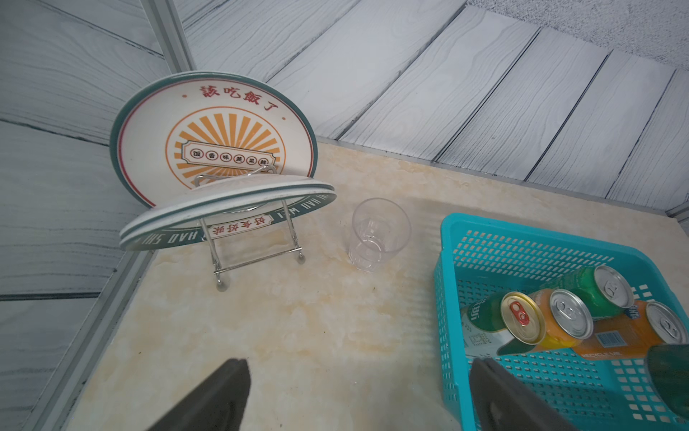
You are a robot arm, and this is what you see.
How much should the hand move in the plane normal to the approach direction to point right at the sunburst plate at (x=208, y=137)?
left by 15.0 centimetres, up by 5.1 centimetres
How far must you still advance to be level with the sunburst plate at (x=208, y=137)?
20.2 centimetres
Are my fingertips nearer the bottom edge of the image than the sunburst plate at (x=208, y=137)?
yes
